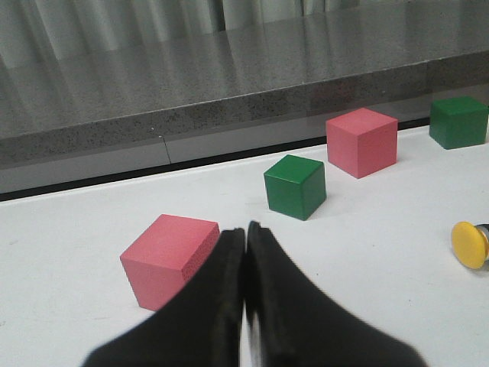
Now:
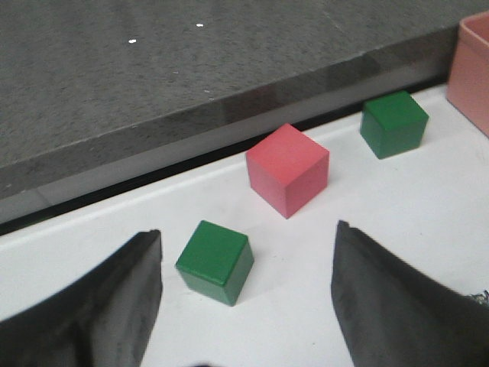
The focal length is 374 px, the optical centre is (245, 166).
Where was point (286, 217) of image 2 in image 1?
[358, 178]
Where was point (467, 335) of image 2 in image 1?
on the gripper
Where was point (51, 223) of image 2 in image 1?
[168, 174]
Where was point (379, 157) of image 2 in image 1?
[446, 148]
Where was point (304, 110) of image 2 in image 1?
[378, 108]
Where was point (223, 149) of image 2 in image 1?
[307, 139]
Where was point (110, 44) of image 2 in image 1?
[232, 67]
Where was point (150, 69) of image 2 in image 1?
[260, 75]
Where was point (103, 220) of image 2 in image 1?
[207, 174]
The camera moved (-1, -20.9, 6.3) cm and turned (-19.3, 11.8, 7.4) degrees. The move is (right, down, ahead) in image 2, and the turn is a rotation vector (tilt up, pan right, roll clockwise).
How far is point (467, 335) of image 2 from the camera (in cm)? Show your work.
In image 1: it moves with the camera, so can't triangulate
Depth ≈ 6.1 cm
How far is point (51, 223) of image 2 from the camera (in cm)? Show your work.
In image 1: (168, 174)
Lens distortion: small
With the camera's turn undone = (168, 174) rotated by (19.3, -11.8, -7.4) degrees = (69, 57)
Shift in y = 57 − 223 = -166 px
Pixels from centre = 57 − 166 = -109 px
Depth = (focal length × move down − pixels from centre × move ahead) ÷ shift = (374 × (-20.9) − (-109) × 6.3) ÷ (-166) = (-7816.6 − (-686.7)) ÷ (-166) = -7129.9 ÷ (-166) = 43.0 cm
